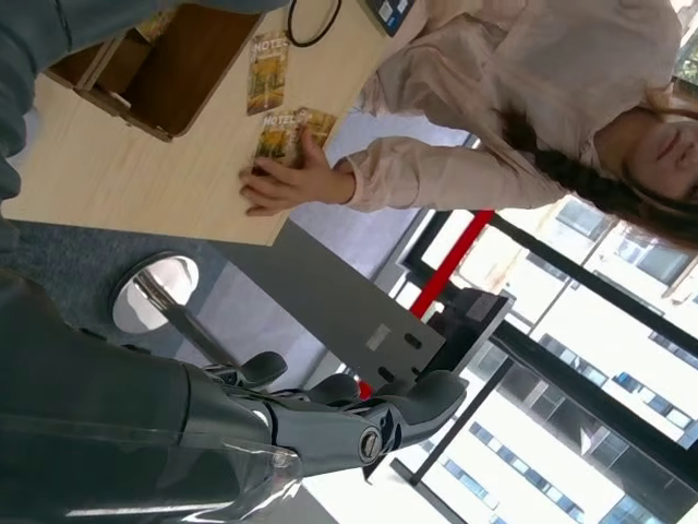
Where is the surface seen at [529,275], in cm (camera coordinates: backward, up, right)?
(-332.1, -9.6, 125.9)

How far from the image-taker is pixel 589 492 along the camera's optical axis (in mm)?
3001

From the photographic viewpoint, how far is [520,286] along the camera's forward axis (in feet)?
10.927

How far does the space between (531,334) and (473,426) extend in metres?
0.762

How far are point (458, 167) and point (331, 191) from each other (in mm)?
244

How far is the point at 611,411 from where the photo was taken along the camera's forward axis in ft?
9.796

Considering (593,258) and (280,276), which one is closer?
(280,276)

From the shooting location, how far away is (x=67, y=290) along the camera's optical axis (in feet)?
4.676

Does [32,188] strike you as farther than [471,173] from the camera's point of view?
No

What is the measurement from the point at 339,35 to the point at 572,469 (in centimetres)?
331.9

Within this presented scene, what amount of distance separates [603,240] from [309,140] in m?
3.095

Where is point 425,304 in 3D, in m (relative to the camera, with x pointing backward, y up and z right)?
(-1.334, -0.119, 0.216)

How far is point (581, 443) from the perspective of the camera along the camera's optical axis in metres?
3.047

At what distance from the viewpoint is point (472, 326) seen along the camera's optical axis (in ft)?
3.532

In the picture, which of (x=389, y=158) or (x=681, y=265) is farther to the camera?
(x=681, y=265)

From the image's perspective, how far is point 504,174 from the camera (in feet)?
2.629

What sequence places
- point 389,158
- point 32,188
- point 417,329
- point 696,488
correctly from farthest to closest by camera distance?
point 696,488 > point 417,329 > point 389,158 > point 32,188

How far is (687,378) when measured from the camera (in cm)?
289.0

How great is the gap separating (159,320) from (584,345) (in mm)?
2667

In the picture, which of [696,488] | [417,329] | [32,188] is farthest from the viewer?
[696,488]

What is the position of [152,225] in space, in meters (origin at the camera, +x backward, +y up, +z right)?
(-0.488, 0.039, -0.208)

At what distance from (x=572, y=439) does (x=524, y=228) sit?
4.702 ft

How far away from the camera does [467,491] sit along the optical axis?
329.7cm
